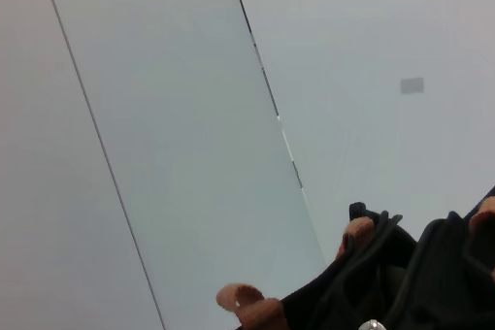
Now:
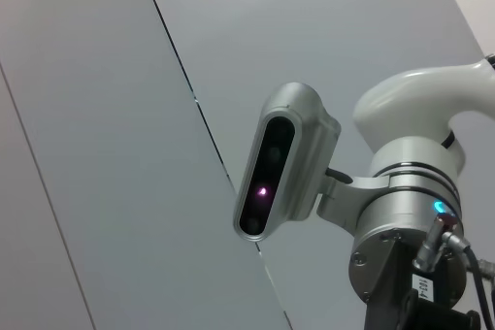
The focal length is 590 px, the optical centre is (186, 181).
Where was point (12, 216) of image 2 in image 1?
[24, 37]
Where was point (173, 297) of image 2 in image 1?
[186, 137]
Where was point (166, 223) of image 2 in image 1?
[182, 64]
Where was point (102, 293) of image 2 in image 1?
[116, 125]
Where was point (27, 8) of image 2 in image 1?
out of view
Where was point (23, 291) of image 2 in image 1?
[37, 113]
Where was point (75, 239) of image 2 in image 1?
[89, 68]
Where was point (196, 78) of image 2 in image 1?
out of view
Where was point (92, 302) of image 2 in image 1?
[106, 132]
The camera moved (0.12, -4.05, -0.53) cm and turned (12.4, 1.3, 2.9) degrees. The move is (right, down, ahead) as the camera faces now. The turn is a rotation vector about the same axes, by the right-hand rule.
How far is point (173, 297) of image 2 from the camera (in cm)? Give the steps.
Same point in image 1: (186, 137)
Lens distortion: small
Corrected for the turn = (186, 137) rotated by (-12.4, -1.3, -2.9) degrees = (174, 266)
Parallax in y = 266 − 297 = -31 px
Pixels from centre = 266 − 181 = 85 px
Depth = (focal length × move down − pixels from centre × move ahead) / parallax = (590 × (-4.05) − 85 × (-0.53)) / (-31) = (-2389.5 − (-45.05)) / (-31) = -2344.45 / (-31) = 75.6 cm
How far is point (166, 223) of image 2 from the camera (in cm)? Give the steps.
Same point in image 1: (182, 64)
Lens distortion: small
Corrected for the turn = (182, 64) rotated by (-12.4, -1.3, -2.9) degrees = (166, 194)
Parallax in y = 194 − 223 = -29 px
Pixels from centre = 194 − 181 = 13 px
Depth = (focal length × move down − pixels from centre × move ahead) / parallax = (590 × (-4.05) − 13 × (-0.53)) / (-29) = (-2389.5 − (-6.89)) / (-29) = -2382.61 / (-29) = 82.2 cm
